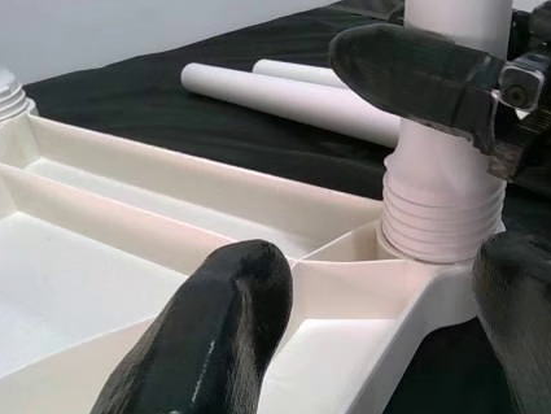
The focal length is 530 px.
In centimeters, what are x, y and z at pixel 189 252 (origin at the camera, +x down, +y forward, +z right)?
(2.2, 25.3, -4.0)

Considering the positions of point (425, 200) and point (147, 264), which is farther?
point (147, 264)

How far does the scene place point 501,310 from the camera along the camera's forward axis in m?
0.084

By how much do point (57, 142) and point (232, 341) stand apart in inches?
13.45

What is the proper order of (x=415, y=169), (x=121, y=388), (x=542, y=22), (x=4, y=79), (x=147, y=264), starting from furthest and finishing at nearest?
(x=4, y=79), (x=147, y=264), (x=415, y=169), (x=542, y=22), (x=121, y=388)

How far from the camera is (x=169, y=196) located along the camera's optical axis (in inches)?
12.65

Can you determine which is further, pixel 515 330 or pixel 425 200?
pixel 425 200

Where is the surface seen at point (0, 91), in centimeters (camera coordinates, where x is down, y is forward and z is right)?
(-7.6, 37.7, -18.2)

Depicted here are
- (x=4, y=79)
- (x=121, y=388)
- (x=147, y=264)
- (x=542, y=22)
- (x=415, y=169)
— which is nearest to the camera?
(x=121, y=388)

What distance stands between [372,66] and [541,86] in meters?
0.050

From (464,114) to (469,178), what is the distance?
0.152ft

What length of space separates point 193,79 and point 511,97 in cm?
39.5

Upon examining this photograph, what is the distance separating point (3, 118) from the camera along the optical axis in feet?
1.235

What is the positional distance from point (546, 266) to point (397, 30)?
102mm

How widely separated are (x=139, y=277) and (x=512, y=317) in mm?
217

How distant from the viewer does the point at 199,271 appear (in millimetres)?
87

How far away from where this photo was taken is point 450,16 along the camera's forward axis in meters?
0.159

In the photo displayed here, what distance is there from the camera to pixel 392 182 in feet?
0.674

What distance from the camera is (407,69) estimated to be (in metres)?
0.152

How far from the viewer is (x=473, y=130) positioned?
14.6 centimetres

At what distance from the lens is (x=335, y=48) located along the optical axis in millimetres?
169

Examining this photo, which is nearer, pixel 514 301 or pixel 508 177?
pixel 514 301

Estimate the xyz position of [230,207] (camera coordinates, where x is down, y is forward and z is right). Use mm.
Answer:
(0, 292, -24)
